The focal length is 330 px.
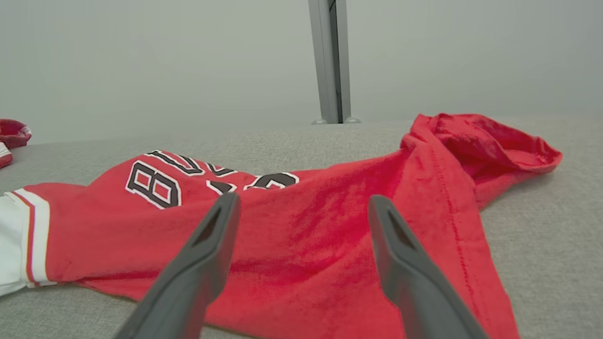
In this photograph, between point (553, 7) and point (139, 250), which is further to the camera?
point (553, 7)

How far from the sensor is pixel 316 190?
192 mm

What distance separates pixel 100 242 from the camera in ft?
0.715

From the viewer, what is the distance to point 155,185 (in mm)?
241

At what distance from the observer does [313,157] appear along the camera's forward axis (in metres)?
0.330

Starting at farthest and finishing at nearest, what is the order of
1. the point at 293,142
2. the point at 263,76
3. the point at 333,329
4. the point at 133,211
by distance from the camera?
the point at 263,76 → the point at 293,142 → the point at 133,211 → the point at 333,329

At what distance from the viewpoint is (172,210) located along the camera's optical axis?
0.681 feet

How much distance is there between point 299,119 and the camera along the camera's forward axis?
2.376ft

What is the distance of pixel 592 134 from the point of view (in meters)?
0.311

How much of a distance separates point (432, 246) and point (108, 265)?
0.659 ft

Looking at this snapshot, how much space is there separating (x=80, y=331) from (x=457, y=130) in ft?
0.915

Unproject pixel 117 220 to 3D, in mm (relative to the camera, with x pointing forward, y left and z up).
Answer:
(221, 125, -35)

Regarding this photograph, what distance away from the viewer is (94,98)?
80.0 centimetres

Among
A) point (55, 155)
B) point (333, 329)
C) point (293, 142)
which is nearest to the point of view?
point (333, 329)

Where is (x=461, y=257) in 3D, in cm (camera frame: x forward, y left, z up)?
(17.6, -8.8, -4.8)

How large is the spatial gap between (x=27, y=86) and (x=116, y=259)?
0.868m

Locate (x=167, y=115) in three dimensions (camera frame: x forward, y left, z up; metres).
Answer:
(0.785, 0.317, 0.128)

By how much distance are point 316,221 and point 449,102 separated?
0.564 metres

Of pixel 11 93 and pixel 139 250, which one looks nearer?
pixel 139 250

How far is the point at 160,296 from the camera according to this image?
67 mm

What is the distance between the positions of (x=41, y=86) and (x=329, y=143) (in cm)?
82.9

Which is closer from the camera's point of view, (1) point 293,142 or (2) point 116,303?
(2) point 116,303

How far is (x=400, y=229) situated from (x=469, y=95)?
2.100ft
